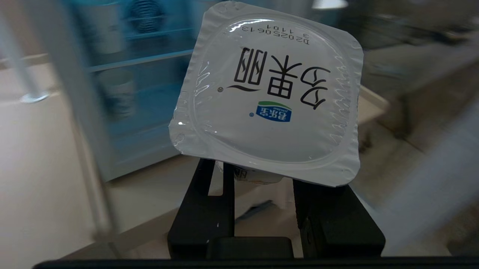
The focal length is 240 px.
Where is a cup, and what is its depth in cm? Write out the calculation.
Pixel: (115, 79)
Endpoints: (105, 97), (135, 87)
Size in the image = √((135 − 105)² + (97 − 87)²) = 32 px
Physical size ≈ 6.4 cm
Depth = focal length × physical size / size in the image = 240 × 6.4 / 32 = 48.0 cm
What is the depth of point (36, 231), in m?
0.40
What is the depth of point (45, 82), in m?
0.70
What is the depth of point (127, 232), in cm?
42.5
